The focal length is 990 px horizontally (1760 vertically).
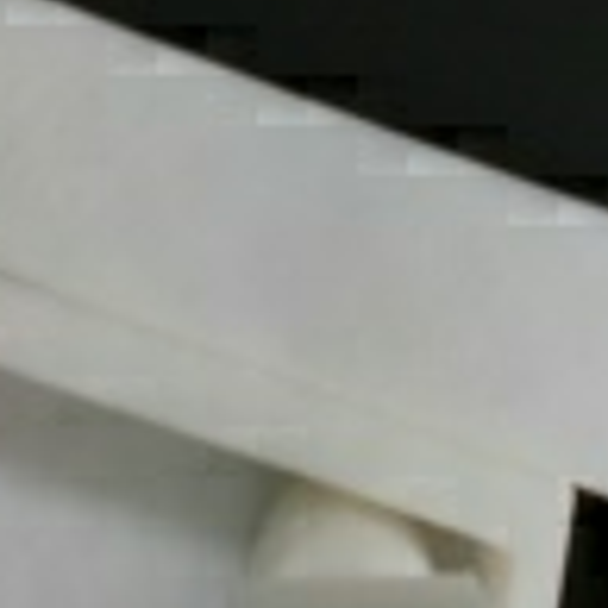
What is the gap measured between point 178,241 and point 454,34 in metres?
0.05

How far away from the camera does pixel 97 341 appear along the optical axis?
0.413 feet

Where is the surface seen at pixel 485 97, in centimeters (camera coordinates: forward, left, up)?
(15.2, -2.8, 1.8)

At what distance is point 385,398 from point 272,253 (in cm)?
1.8

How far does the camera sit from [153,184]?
124 millimetres

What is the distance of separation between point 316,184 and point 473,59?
3.9cm

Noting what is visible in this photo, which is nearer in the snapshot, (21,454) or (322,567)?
(322,567)

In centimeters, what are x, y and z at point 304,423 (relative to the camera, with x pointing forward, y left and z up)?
(12.7, 0.0, -0.9)

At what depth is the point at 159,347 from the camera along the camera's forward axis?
0.13m

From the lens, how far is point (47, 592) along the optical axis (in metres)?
0.16

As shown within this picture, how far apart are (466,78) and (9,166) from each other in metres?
0.07

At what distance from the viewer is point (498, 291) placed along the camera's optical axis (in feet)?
0.41

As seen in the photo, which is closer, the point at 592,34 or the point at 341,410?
the point at 341,410

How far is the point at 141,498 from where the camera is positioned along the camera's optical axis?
0.15 metres

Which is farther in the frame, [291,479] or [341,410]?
[291,479]

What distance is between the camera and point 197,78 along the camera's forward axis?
123 millimetres

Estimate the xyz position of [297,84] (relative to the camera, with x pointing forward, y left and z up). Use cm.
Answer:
(15.2, 0.1, 1.9)

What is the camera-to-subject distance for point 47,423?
0.508ft

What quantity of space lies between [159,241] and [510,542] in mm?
50

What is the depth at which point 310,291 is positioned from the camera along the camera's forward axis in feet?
0.41
